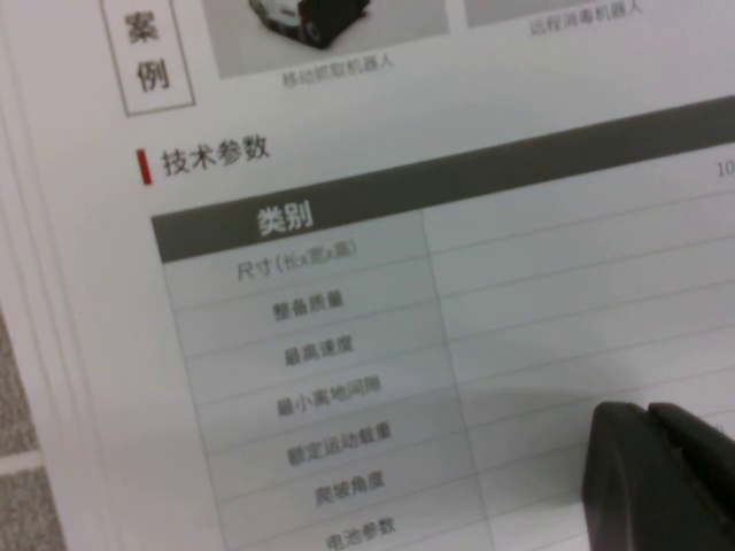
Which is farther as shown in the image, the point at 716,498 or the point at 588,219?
the point at 588,219

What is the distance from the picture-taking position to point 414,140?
0.12 meters

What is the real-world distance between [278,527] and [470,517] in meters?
0.04

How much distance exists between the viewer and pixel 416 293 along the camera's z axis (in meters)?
0.12

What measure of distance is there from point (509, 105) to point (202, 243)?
0.06 m

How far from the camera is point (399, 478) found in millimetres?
125

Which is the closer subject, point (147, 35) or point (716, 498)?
point (716, 498)

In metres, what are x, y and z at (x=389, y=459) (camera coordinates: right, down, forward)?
(0.005, 0.032, 0.125)

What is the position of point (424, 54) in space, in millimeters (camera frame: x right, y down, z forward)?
(11, -42, 126)

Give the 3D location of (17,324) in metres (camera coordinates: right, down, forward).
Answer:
(-0.058, 0.007, 0.117)

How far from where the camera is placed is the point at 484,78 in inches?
5.00

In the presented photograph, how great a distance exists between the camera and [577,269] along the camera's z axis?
129mm

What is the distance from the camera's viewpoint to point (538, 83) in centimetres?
12.8

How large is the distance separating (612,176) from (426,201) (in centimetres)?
3.6

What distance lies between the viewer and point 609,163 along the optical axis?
5.12 inches

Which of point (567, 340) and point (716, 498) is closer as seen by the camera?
point (716, 498)

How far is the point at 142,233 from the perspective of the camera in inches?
4.70

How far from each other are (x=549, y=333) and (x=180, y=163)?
73 millimetres

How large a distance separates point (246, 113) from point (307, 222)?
22mm

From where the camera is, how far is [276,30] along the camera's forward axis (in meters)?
0.12

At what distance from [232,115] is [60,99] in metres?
0.03
